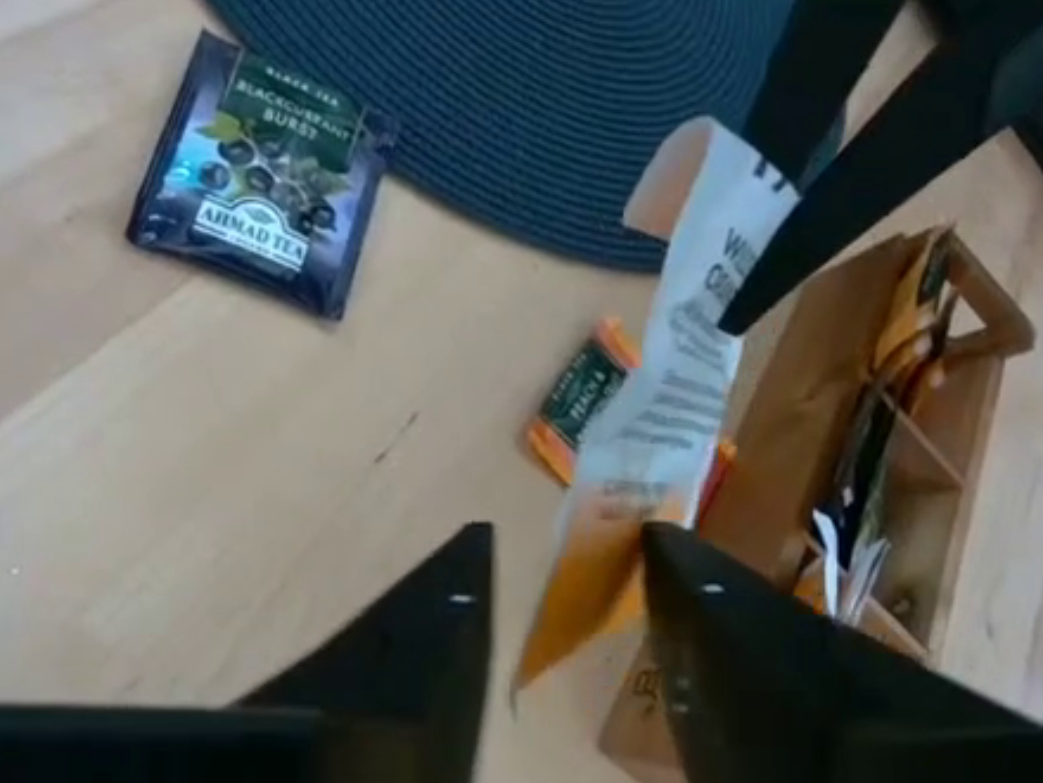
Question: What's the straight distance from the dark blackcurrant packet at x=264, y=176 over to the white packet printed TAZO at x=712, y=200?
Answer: Around 172 mm

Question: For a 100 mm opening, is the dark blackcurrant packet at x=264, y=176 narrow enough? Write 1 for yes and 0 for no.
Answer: 1

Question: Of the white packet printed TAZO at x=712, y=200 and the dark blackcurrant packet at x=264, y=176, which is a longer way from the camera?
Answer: The dark blackcurrant packet

